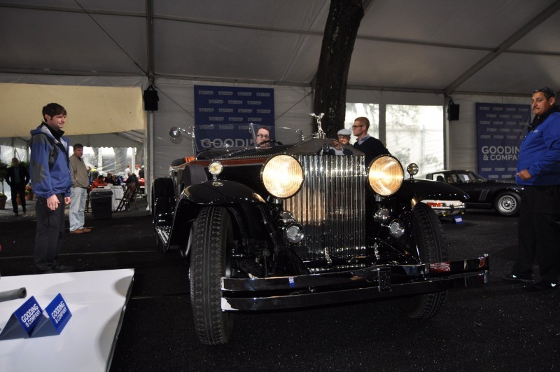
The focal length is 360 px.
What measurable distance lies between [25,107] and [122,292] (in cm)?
931

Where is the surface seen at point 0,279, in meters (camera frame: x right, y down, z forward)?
(-2.09, 0.70, 2.66)

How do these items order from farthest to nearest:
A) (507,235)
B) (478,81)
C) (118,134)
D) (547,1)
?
(118,134) > (478,81) > (547,1) > (507,235)

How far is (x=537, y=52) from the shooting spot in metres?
9.48

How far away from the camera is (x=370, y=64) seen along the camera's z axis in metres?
9.36

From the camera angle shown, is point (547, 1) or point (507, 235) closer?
point (507, 235)

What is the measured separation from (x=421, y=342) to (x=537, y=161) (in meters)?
1.85

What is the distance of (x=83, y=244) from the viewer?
5.12m

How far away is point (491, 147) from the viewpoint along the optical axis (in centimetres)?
1162

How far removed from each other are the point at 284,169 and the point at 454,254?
118 inches

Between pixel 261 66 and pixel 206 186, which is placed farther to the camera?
pixel 261 66

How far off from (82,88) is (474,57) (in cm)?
1006

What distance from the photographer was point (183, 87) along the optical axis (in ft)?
30.0

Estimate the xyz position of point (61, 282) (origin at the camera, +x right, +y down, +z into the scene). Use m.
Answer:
(-1.62, 0.72, 2.65)

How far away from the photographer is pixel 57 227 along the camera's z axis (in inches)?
126

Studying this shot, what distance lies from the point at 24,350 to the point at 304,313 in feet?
5.33

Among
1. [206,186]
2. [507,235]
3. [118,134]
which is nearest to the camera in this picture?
[206,186]

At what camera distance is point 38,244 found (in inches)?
124

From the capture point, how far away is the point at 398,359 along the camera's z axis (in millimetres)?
1823

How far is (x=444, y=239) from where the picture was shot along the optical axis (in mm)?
2254

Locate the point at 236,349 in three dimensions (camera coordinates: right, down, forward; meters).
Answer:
(-0.24, 0.91, 1.99)

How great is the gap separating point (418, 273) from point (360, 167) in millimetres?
777

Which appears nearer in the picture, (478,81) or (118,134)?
(478,81)
